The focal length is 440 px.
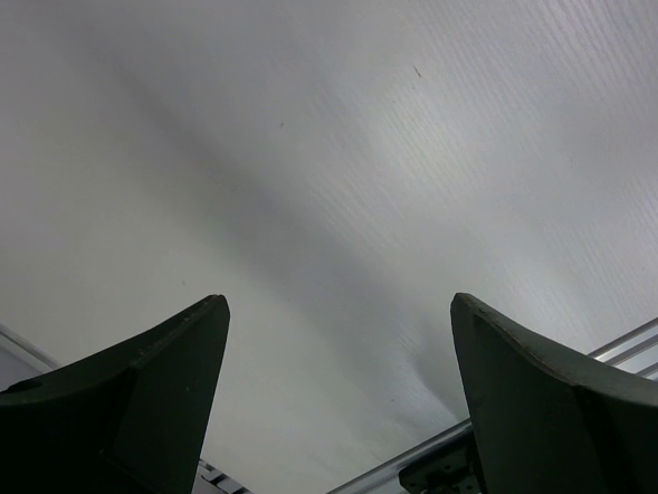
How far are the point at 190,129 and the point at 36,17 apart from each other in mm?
96

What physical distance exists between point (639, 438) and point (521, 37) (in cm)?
24.9

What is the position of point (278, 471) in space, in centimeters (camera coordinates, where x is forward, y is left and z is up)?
(42.2, 4.9, -21.9)

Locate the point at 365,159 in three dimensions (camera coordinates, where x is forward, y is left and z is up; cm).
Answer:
(27.8, -2.3, 5.6)

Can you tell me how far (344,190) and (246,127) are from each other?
0.240 feet

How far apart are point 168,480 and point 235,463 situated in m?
0.357

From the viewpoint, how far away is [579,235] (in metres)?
0.305

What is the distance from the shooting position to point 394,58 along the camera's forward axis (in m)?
0.250

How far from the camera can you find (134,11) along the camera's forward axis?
0.237 meters

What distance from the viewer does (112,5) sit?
0.236 meters

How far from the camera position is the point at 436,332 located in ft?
1.129

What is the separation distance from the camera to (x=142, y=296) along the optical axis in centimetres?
32.5

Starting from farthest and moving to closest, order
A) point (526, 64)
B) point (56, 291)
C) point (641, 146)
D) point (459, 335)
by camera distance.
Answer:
point (56, 291) → point (641, 146) → point (526, 64) → point (459, 335)

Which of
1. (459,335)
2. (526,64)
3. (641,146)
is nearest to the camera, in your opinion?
(459,335)

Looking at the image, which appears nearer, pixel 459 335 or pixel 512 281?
pixel 459 335

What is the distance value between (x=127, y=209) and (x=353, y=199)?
0.494ft

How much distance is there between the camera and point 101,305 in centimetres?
32.8

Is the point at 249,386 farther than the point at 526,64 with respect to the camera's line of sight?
Yes

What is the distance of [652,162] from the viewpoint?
281mm

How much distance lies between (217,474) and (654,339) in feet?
1.406

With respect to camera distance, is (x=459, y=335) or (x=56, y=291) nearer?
(x=459, y=335)

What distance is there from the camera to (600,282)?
32.4cm

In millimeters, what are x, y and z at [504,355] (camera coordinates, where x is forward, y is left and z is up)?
(98, -40, -25)
